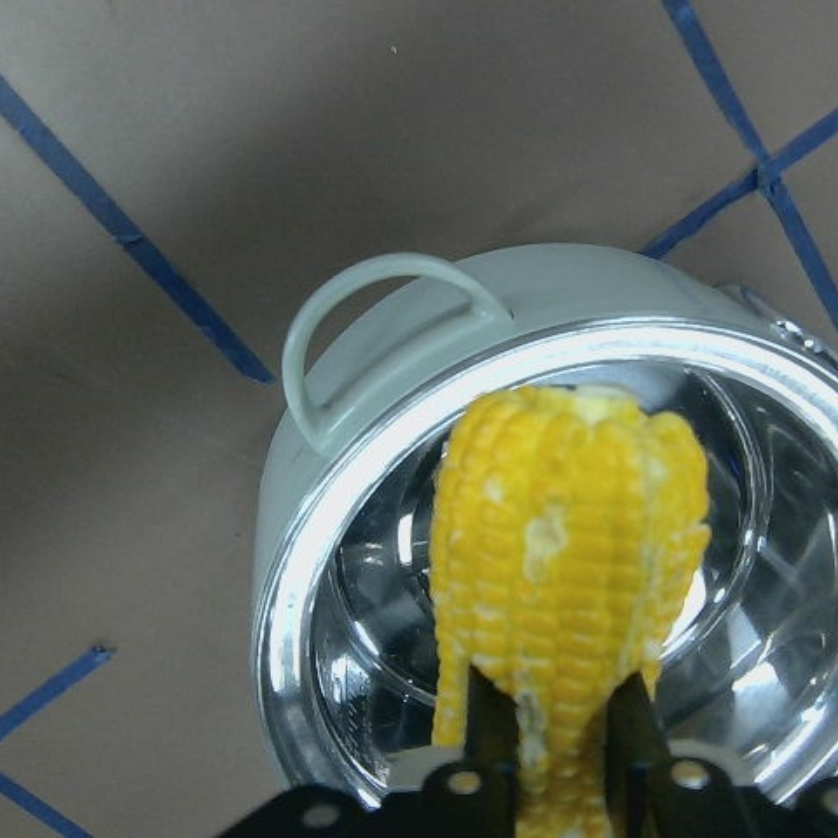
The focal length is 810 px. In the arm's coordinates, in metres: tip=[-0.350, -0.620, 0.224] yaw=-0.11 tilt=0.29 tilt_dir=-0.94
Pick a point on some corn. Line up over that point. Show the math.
Corn: pixel (571, 536)
Where the gripper would land: (551, 712)
Gap right in the picture ≈ -0.001 m
Gap up in the picture ≈ 0.046 m
Picture right, in the arm's axes = (cos(yaw), sin(yaw)) = (cos(-0.11), sin(-0.11)) = (0.994, -0.110)
Picture up, in the arm's axes = (-sin(yaw), cos(yaw)) = (0.110, 0.994)
Move = gap right * picture right + gap up * picture up = -0.001 * (0.994, -0.110) + 0.046 * (0.110, 0.994) = (0.004, 0.046) m
Goal = tip + move = (-0.350, -0.620) + (0.004, 0.046) = (-0.346, -0.574) m
Distance to move = sqrt(0.004^2 + 0.046^2) = 0.046 m
Lined up before the move (within 0.02 m)? 0.046 >= 0.02, so no
